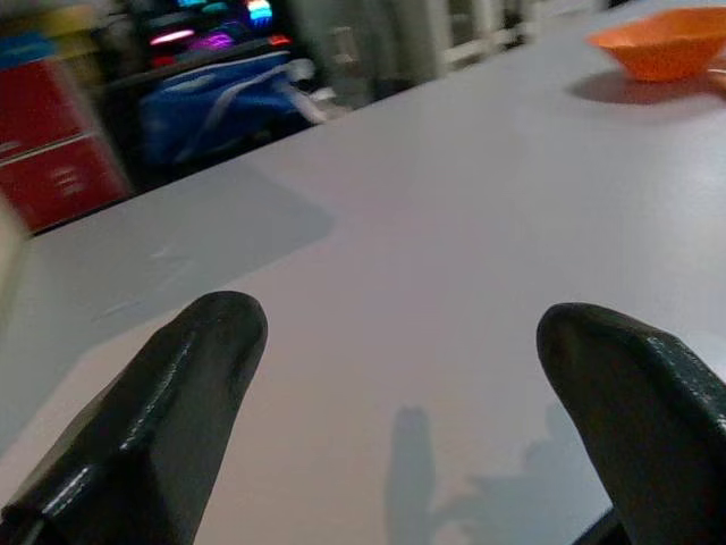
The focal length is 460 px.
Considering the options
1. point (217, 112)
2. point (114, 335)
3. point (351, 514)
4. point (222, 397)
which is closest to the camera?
point (222, 397)

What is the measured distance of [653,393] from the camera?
6.7cm

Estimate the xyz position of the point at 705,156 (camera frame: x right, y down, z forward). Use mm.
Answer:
(294, -100, 399)

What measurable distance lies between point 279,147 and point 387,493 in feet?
2.234

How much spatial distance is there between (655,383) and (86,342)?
0.424 meters

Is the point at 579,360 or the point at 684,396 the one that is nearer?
the point at 684,396

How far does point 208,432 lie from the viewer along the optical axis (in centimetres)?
7.6

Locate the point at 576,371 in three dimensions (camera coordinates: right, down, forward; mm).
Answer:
(41, 19, 89)

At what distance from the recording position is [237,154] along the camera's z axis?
85.4 cm

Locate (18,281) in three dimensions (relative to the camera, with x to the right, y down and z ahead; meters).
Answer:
(-0.410, 0.011, 0.540)

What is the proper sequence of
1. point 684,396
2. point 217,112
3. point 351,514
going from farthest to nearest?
point 217,112 → point 351,514 → point 684,396

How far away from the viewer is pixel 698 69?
1.708ft

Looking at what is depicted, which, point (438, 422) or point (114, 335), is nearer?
point (438, 422)

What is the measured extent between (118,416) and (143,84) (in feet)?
3.235

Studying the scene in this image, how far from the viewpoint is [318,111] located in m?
0.846

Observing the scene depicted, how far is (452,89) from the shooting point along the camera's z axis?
32.94 inches

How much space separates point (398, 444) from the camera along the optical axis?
231mm

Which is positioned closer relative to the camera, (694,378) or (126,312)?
(694,378)

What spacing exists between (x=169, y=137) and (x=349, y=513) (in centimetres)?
78.8

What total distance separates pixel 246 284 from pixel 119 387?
1.132 ft

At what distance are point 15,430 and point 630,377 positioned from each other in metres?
0.377

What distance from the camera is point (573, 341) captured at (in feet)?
0.292

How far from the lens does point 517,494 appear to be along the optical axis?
195 millimetres
